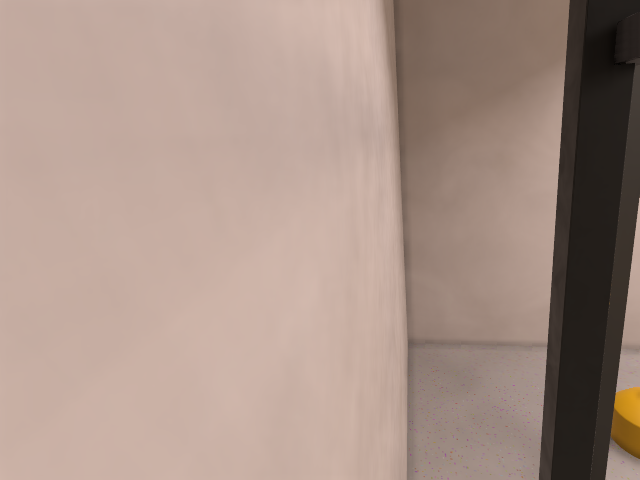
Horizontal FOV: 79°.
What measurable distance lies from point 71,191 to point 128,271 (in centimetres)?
1.8

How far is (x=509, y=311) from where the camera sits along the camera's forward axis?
2.095 metres

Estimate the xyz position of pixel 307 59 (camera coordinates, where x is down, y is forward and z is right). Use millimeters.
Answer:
(-97, 207, -7)

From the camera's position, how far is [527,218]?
6.378 feet

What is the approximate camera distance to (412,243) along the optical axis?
2.107 metres

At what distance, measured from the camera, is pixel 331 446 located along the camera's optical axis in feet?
0.760

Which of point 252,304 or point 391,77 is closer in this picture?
point 252,304

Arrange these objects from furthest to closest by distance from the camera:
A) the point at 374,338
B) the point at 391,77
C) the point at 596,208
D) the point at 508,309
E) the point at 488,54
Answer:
the point at 508,309
the point at 488,54
the point at 391,77
the point at 596,208
the point at 374,338

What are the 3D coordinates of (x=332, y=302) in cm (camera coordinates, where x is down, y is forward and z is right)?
(4.0, 24.8, 0.8)

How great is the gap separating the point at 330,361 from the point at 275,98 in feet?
0.515

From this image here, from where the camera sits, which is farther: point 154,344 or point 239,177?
point 239,177

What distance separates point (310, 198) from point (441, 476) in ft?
5.078

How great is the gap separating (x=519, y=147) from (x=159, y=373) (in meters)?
2.098

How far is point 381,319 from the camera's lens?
1.961 feet

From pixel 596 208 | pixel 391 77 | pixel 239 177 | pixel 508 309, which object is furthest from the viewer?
pixel 508 309

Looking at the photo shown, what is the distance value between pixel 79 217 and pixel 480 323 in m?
2.334

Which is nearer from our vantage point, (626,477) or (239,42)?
(239,42)

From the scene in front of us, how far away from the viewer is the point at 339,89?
0.988 feet

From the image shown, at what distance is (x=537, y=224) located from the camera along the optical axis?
194.2 centimetres

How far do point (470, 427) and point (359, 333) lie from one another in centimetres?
154.2

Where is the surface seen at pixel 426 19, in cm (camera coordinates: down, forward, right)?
(-102.9, 179.9, 49.7)

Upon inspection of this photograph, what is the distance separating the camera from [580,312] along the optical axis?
57.9 centimetres

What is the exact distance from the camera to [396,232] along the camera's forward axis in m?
1.257
